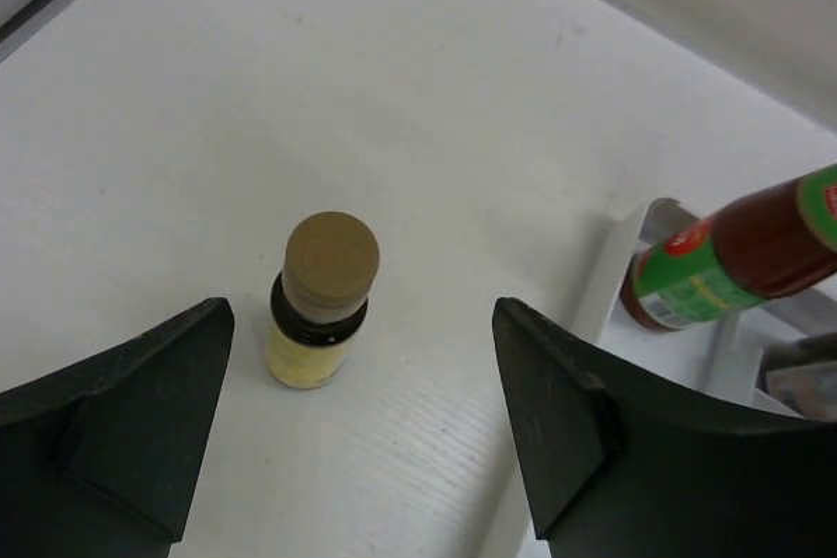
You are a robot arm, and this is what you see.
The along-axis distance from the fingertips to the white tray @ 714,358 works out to 82 mm.
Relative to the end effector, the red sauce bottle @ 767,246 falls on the right.
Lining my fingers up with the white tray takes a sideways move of 217 mm to the right.
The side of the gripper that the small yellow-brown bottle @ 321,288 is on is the left.
